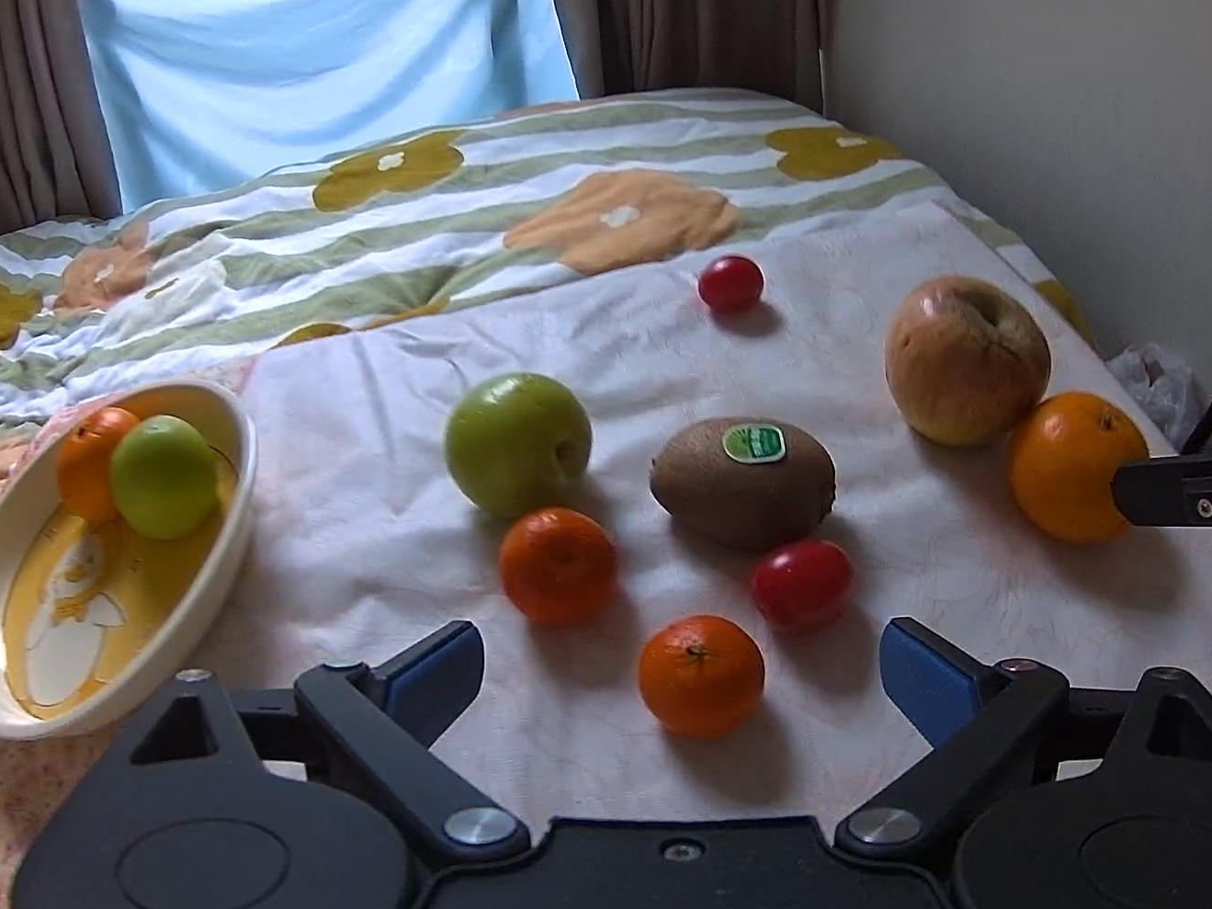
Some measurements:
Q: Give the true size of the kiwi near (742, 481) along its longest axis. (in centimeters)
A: 6.5 cm
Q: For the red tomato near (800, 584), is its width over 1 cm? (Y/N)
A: Y
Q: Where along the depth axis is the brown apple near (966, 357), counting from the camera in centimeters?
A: 23.8 cm
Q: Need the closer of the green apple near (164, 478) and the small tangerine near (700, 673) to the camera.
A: the small tangerine
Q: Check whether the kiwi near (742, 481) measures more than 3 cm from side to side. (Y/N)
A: Y
